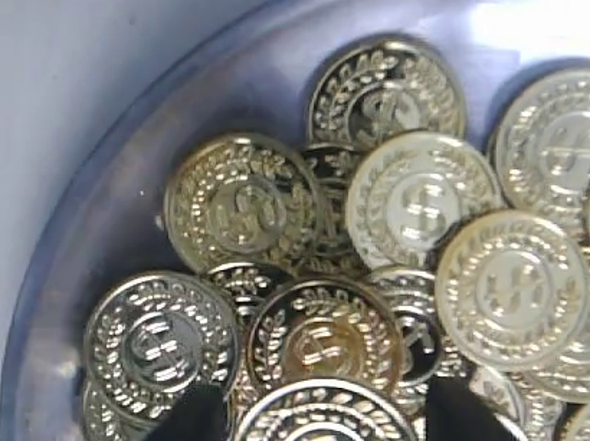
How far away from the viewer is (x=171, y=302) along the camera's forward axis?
6.15 inches

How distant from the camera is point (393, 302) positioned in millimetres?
154

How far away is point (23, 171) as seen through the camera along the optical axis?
0.162 meters

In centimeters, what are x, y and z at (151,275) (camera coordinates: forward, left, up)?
(15.6, 3.1, -1.2)

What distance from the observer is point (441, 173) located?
15.3 cm

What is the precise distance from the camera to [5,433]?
15.3 centimetres

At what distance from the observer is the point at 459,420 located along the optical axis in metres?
0.098

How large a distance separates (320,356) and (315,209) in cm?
3.2

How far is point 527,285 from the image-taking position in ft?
0.502

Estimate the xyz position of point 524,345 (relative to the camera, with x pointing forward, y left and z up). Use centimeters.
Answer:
(15.3, -5.0, -2.7)

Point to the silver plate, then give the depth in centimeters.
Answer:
(71, 298), 15.6 centimeters

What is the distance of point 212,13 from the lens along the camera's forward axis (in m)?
0.158

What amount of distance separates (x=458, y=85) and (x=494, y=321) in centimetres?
5.2

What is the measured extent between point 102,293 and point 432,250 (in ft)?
0.241
